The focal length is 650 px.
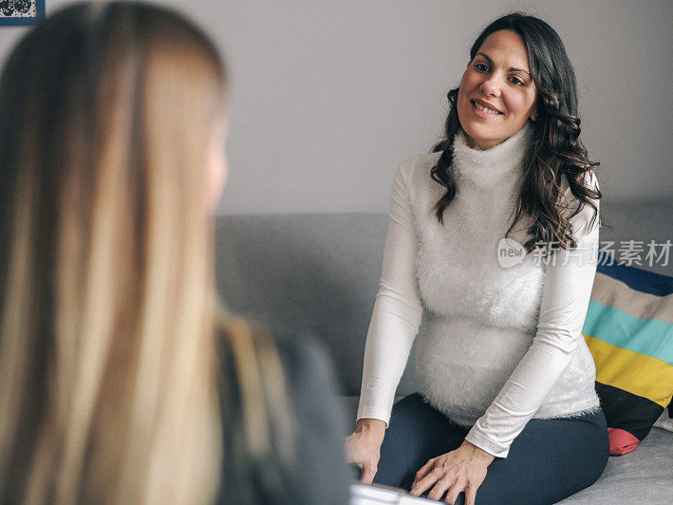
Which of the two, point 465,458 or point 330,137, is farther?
point 330,137

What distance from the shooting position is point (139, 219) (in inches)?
17.7

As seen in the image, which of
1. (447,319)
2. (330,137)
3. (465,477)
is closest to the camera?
(465,477)

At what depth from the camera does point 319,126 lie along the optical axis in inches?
79.6

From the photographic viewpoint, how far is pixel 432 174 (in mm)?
1425

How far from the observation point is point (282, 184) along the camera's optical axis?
2.05 metres

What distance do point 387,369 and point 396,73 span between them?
39.5 inches

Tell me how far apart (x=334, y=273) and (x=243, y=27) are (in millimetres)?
813

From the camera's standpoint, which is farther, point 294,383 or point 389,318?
point 389,318

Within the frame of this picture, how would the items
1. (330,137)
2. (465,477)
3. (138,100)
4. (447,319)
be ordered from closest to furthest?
1. (138,100)
2. (465,477)
3. (447,319)
4. (330,137)

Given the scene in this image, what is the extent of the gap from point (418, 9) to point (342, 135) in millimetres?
435

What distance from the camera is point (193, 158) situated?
46 cm

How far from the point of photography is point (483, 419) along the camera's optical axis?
1.25 metres

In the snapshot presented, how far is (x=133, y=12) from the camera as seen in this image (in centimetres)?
46

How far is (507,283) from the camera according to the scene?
1.31 meters

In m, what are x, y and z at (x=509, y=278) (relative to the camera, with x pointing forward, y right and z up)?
(1.31, 0.35, -0.05)

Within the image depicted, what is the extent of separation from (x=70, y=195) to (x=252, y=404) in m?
0.20

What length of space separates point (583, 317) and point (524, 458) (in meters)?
0.31

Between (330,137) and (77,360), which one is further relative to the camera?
(330,137)

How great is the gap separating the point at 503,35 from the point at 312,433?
1074 millimetres

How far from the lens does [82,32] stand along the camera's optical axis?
456 mm

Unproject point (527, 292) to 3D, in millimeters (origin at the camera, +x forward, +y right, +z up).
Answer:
(1307, 382, -81)

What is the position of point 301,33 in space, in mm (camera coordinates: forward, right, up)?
(1969, -107, 664)
